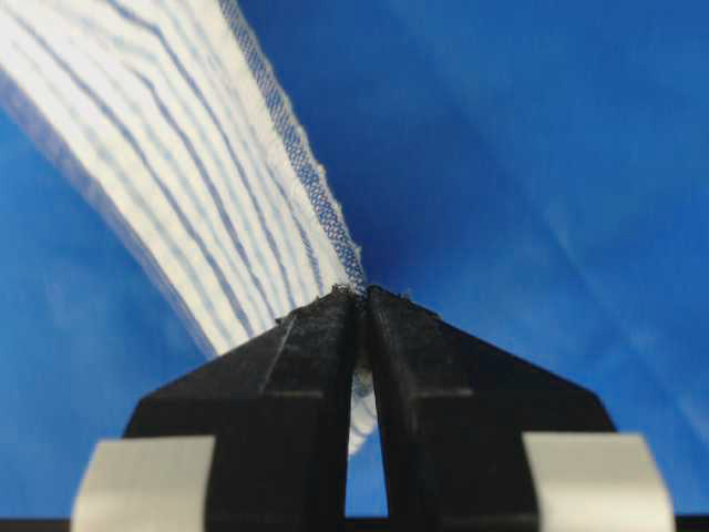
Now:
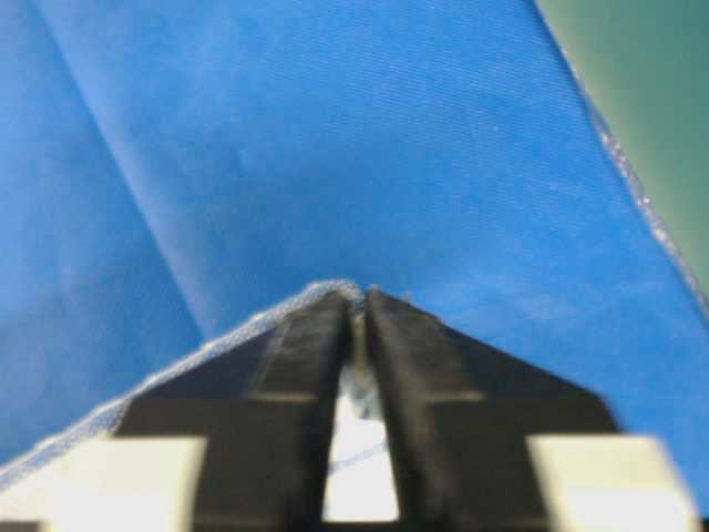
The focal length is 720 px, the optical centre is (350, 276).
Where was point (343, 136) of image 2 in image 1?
out of view
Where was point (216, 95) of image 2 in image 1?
out of view
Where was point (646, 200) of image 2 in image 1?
out of view
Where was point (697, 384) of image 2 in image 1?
out of view
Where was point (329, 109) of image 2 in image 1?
out of view
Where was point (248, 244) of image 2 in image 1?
out of view
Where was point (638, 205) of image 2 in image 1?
out of view
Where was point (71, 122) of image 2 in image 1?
out of view
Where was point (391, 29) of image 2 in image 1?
out of view
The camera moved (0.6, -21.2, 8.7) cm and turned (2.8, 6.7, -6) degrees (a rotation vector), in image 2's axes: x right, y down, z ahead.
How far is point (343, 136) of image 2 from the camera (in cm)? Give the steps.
Match in image 1: out of view, so can't triangulate
Estimated depth ≈ 26.2 cm
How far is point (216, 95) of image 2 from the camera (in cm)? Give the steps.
Match in image 1: out of view, so can't triangulate
Estimated depth ≈ 26.1 cm
